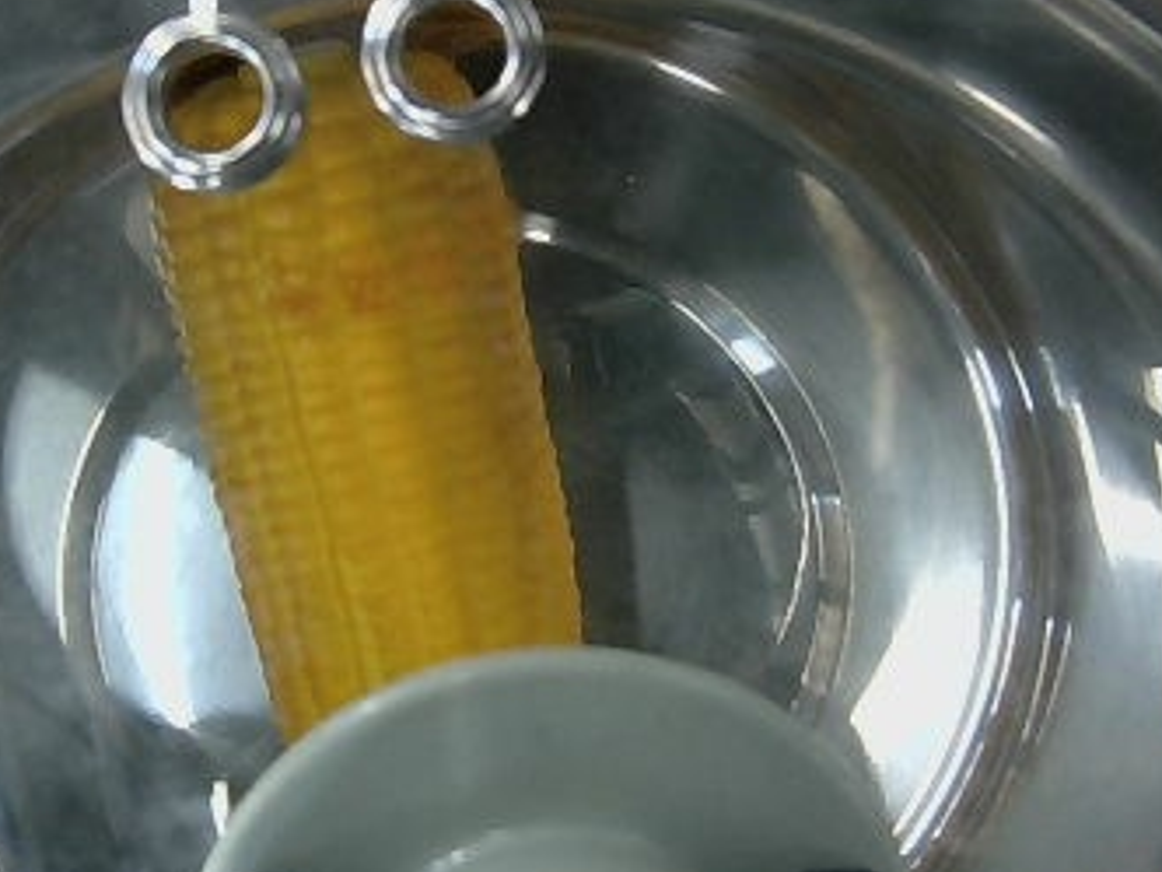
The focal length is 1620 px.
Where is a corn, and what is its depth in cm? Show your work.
Location: (348, 295)
Edge pixels: (206, 418), (529, 339)
Apparent span = sqrt((529 - 206)^2 + (418 - 339)^2) = 333 px
Physical span ≈ 4.7 cm
Distance = focal length * physical span / apparent span = 1620 * 4.7 / 333 = 22.9 cm
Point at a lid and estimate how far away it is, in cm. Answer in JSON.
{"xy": [862, 309], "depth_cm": 26.6}
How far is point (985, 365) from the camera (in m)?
0.26
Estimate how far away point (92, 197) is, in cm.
22.3
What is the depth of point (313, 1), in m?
0.19
